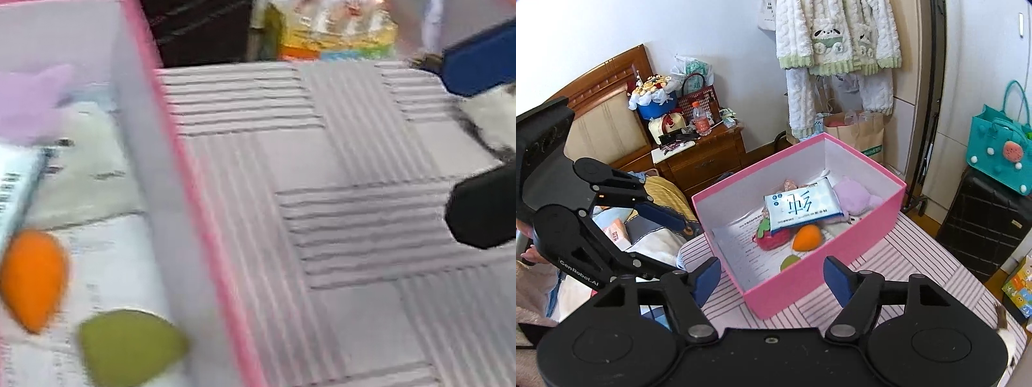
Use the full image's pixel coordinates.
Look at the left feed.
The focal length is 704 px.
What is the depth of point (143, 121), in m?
0.373
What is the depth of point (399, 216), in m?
0.435
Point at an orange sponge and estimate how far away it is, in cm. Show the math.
Position in the image: (37, 280)
Edge pixels: (17, 323), (49, 233)
Apparent size = sqrt((49 - 17)^2 + (323 - 233)^2) = 96 px
Real size ≈ 4.9 cm
Depth = focal length * real size / apparent size = 704 * 4.9 / 96 = 35.9 cm
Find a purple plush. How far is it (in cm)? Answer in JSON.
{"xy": [9, 105], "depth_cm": 38.3}
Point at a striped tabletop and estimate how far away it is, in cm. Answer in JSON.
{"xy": [422, 280], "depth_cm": 40.7}
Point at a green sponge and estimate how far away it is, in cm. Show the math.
Position in the image: (131, 348)
Edge pixels: (81, 363), (180, 330)
Apparent size = sqrt((180 - 81)^2 + (363 - 330)^2) = 104 px
Real size ≈ 5.0 cm
Depth = focal length * real size / apparent size = 704 * 5.0 / 104 = 33.8 cm
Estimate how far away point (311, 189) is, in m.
0.442
